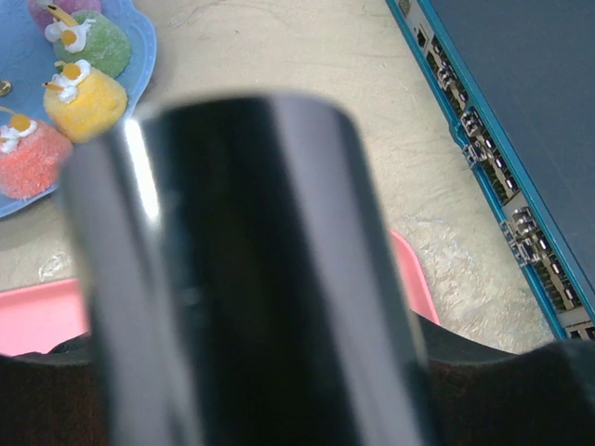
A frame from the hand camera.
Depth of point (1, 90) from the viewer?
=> 30.3 cm.
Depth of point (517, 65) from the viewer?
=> 25.8 cm.
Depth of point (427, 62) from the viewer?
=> 29.9 cm.
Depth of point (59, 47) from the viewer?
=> 28.5 cm.
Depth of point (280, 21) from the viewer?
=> 33.4 cm.
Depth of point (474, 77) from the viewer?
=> 25.5 cm.
